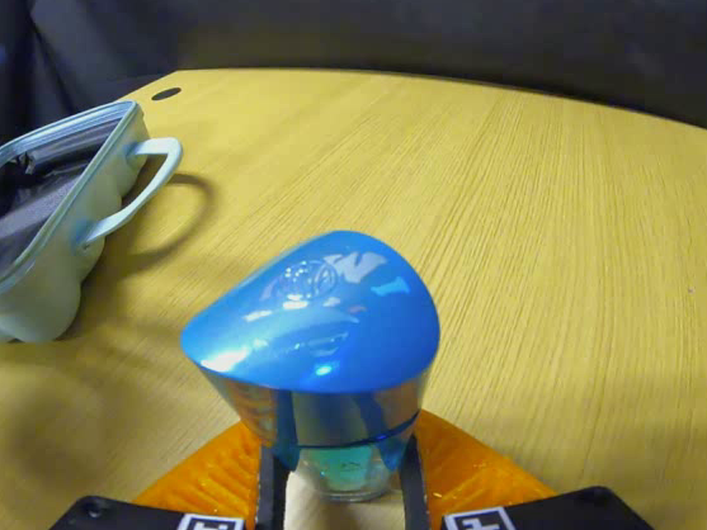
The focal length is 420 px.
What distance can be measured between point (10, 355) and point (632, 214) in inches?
20.14

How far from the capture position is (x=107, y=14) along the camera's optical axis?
629 mm

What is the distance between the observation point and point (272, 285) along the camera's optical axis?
7.9 cm

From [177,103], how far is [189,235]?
40.7 centimetres

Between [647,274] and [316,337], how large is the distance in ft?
0.852

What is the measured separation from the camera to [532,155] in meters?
0.344

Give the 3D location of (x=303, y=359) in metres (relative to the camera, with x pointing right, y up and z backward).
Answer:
(-0.008, -0.018, -0.067)

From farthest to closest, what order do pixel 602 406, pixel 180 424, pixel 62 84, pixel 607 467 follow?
1. pixel 62 84
2. pixel 180 424
3. pixel 602 406
4. pixel 607 467

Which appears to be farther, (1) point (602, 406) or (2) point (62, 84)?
(2) point (62, 84)

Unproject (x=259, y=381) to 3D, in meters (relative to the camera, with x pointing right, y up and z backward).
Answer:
(-0.016, -0.023, -0.066)

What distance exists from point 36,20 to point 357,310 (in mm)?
1374

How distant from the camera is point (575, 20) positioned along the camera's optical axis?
14.04 inches

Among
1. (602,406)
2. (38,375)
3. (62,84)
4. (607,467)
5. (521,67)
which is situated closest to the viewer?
(607,467)

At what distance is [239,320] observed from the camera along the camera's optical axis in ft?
0.240

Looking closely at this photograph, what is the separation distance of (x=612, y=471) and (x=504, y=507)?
0.130 m

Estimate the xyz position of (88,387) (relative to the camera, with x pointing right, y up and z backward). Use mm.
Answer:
(-168, -93, -210)

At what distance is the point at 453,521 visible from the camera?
68 mm

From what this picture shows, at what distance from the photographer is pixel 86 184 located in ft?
0.898

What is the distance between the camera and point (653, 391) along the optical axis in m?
0.168

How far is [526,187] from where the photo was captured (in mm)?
309

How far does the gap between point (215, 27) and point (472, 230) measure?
2.090 feet

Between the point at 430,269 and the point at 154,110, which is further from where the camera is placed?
the point at 154,110

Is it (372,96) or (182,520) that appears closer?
(182,520)
